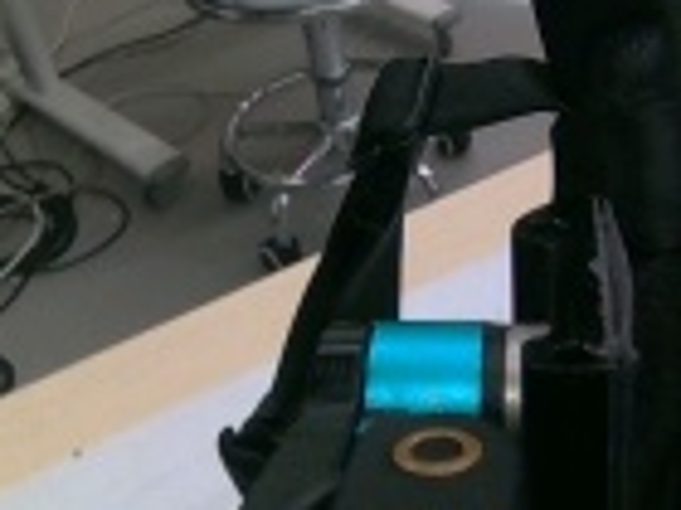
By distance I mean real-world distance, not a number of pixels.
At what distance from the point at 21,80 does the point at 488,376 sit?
196.5cm

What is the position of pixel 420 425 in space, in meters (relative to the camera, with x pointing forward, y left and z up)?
(0.076, -0.006, -0.012)

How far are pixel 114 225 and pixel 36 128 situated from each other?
33.3 centimetres

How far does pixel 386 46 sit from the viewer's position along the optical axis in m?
1.97

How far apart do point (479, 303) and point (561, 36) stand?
0.34 m

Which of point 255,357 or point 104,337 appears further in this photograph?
point 104,337

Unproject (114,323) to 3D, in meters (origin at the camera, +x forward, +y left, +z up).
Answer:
(1.536, 0.298, -0.093)

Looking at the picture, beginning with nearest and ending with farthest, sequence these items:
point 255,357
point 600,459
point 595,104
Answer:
point 600,459, point 595,104, point 255,357

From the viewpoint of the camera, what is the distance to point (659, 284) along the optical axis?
99 millimetres

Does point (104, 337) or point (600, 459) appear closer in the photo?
point (600, 459)

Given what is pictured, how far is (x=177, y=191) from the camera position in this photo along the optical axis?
5.686ft

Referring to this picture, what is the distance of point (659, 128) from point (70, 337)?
4.864 feet

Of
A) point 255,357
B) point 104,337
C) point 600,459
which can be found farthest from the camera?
point 104,337

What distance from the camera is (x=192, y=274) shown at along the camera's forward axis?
1586 mm

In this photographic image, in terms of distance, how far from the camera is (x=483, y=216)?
1.675 feet

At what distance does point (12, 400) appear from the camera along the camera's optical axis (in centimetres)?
48.5

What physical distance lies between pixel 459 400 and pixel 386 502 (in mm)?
18

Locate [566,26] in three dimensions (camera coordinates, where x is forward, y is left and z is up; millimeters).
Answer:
(104, -23, 23)

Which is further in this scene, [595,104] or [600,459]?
[595,104]

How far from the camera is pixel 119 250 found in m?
1.66

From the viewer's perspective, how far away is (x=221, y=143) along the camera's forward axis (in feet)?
5.79

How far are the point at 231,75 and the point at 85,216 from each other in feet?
1.37

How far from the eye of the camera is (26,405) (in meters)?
0.48
